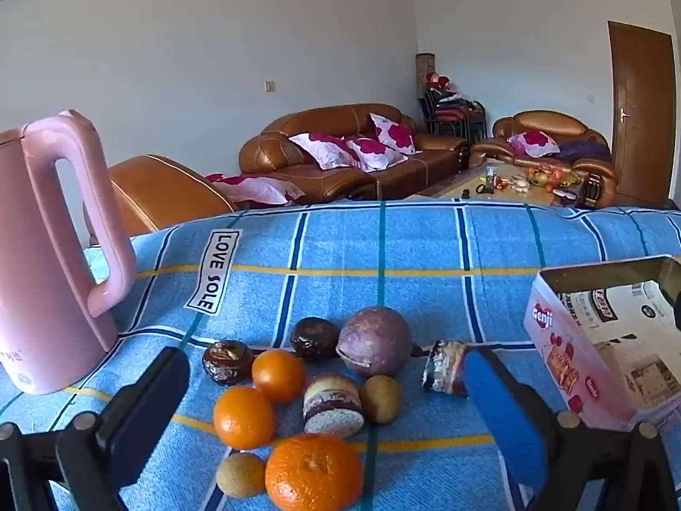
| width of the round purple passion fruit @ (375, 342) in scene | 4.5 cm |
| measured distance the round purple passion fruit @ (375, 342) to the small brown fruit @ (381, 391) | 3.0 cm |
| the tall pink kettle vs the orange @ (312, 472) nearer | the orange |
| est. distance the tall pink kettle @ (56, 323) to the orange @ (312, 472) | 23.2 cm |
